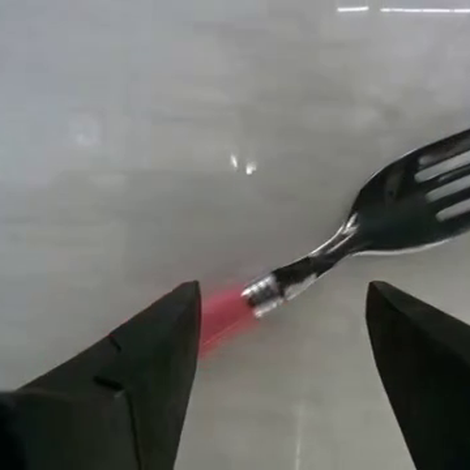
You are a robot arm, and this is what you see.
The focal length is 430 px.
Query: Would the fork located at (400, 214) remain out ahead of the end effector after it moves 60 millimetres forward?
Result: No.
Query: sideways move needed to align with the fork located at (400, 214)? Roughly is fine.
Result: Probably 3 centimetres right.
